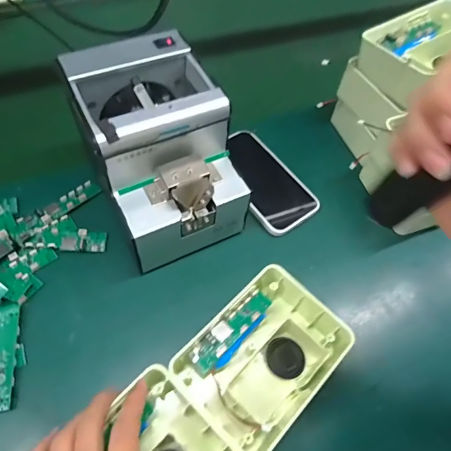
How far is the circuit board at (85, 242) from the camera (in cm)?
41.4
